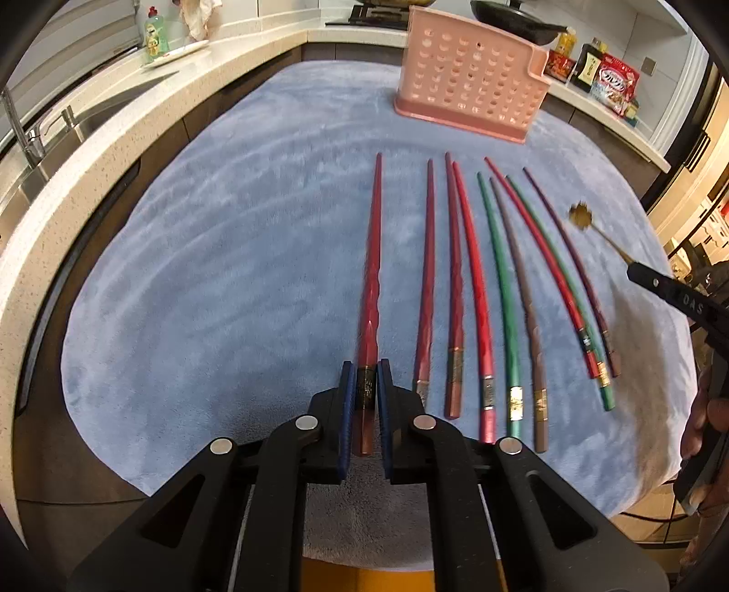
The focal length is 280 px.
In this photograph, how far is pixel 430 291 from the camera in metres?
0.165

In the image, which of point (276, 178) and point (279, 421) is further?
point (276, 178)

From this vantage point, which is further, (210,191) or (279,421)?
(210,191)

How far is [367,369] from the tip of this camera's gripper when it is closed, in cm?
0.9

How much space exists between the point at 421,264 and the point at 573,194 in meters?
0.252

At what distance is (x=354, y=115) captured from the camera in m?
0.272

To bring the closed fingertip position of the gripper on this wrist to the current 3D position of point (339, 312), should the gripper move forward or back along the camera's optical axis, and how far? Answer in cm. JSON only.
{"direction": "forward", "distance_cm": 2.6}

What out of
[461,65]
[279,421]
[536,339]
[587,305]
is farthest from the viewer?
[461,65]

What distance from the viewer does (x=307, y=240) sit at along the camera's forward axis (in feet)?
0.585

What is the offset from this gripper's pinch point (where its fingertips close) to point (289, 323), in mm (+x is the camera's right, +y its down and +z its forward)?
(-42, -20, 20)

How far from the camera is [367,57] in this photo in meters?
0.541

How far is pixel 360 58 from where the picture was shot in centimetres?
54.7

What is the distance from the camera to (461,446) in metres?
0.063

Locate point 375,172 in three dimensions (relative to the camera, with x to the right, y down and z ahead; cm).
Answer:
(0.8, -10.3, 21.9)

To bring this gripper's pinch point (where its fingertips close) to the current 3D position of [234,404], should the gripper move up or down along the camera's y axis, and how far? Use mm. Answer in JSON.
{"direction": "down", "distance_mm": 22}

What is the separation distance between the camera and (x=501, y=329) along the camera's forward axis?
0.161 metres

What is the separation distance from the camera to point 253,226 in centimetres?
18.0

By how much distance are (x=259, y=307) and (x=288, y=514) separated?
0.126m

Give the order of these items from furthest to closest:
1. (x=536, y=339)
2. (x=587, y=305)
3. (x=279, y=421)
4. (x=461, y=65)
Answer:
(x=461, y=65) > (x=587, y=305) > (x=536, y=339) > (x=279, y=421)

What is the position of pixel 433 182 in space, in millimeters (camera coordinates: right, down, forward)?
(57, -96, 219)

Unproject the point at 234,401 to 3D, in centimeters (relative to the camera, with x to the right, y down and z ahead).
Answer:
(-6.8, 5.5, 12.7)

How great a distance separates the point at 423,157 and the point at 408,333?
0.177m

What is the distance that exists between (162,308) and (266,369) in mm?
84

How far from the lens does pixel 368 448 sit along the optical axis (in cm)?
12.2

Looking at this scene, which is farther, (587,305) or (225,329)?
(587,305)

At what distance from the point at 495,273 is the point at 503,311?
0.030 meters

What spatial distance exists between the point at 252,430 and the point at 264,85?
0.459 metres
